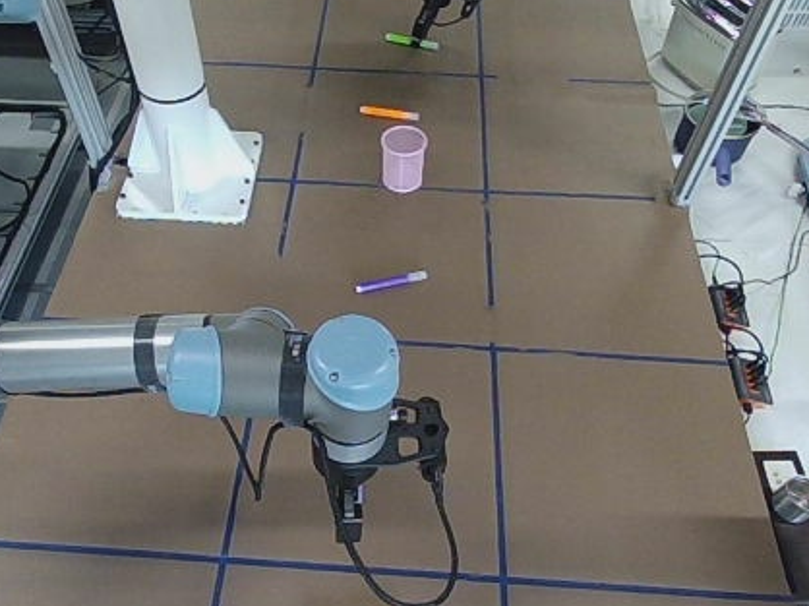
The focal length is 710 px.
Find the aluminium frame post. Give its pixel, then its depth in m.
(763, 35), 1.130 m
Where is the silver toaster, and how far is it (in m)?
(705, 20), 1.770 m
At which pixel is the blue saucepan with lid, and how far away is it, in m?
(746, 121), 1.625 m
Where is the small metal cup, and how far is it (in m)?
(798, 500), 1.088 m
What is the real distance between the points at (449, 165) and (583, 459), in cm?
71.2
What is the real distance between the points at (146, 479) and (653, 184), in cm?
114.6
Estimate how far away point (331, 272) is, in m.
1.345
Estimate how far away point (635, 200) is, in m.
1.452
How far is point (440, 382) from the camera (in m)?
1.198
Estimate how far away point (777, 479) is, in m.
1.132
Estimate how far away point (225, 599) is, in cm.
99.2
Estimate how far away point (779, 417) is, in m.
1.285
